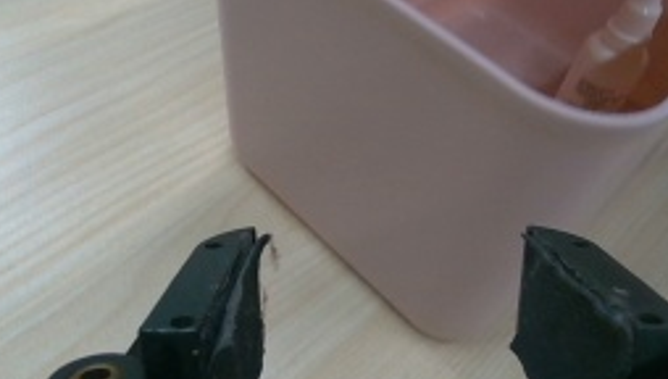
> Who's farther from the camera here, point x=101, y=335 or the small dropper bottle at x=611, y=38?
small dropper bottle at x=611, y=38
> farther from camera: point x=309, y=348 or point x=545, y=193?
point x=309, y=348
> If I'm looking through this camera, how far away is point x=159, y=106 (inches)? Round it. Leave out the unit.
11
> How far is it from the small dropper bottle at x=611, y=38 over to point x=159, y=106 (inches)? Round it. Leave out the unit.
9
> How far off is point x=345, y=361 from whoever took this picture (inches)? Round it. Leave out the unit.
8
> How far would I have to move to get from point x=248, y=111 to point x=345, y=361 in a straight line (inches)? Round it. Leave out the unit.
4
